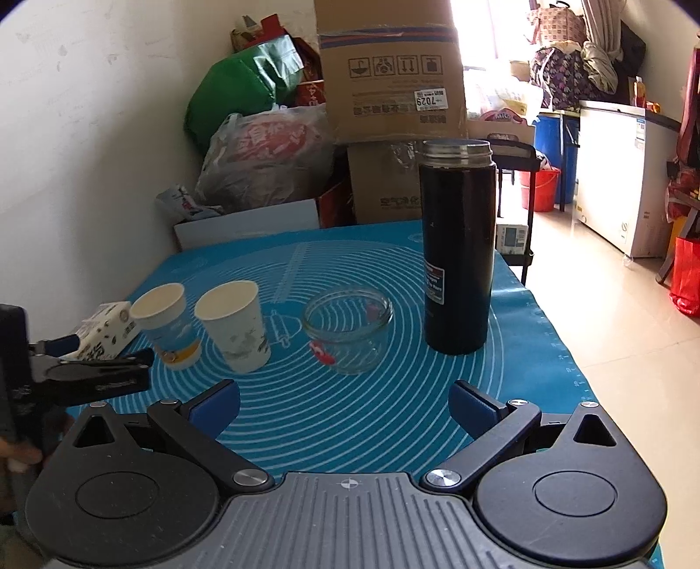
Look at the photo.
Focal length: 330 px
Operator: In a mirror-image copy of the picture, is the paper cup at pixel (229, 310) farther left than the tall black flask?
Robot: no
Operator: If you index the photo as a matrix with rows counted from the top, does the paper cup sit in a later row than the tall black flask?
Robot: yes
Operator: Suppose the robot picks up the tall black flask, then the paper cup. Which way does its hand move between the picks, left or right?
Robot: left
